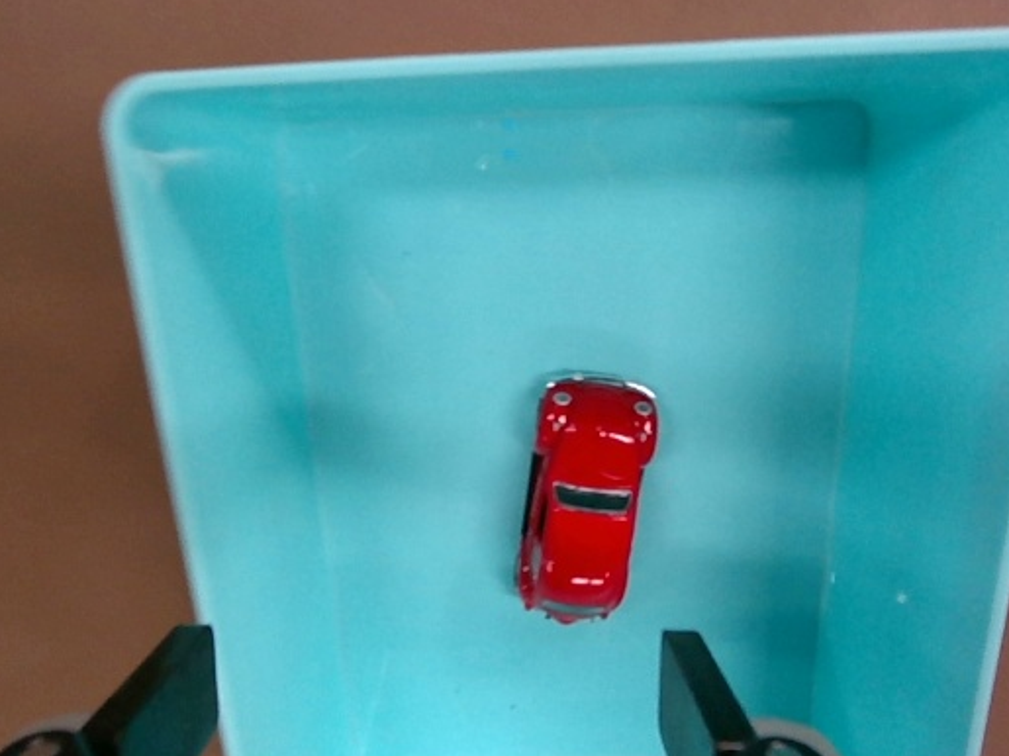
Edge to edge, the red beetle toy at (596, 418) spans 4 cm.
The object referred to as the red beetle toy at (596, 418) is roughly 10 cm long.
From the blue box at (810, 236) to the red beetle toy at (596, 418) it is 11 cm.
